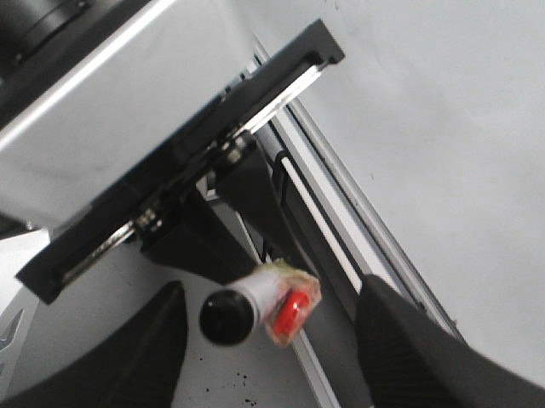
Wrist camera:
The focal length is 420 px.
### How far off is the marker at 248,304 from whoever took this picture? Round it. Write numbers in words.
Five inches

### If I'm looking through this camera, how far away is point 442,126? Round it. Write numbers in words.
Eleven inches

### What's the depth to point 381,73? Round it. Write numbers in words.
Thirteen inches

